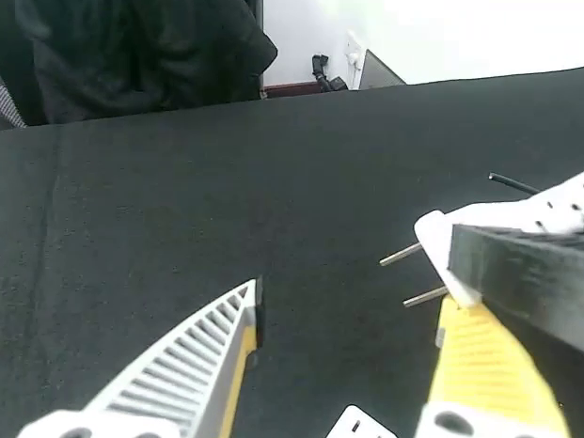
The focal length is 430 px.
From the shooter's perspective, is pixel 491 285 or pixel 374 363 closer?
pixel 491 285

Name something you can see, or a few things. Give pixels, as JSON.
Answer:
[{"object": "plug", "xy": [433, 241]}]

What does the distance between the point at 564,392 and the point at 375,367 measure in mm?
116

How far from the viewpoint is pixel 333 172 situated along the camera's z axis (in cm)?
41.7

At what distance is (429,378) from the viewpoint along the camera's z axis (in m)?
0.270

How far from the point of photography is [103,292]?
0.304 meters

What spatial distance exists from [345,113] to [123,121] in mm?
249

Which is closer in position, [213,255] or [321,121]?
[213,255]

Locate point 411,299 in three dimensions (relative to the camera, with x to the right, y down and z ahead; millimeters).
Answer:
(86, 58, 311)

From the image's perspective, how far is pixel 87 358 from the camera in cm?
26.8

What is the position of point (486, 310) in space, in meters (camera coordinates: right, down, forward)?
(0.049, 0.023, 0.110)

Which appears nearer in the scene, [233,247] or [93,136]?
[233,247]

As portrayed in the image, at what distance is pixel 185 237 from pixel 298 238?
0.300 feet

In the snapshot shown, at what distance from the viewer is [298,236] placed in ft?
1.154

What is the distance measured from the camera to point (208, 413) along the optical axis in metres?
0.082

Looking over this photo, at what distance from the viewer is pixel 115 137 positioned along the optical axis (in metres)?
0.439

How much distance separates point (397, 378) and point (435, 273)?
9.6cm

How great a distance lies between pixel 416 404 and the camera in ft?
0.844
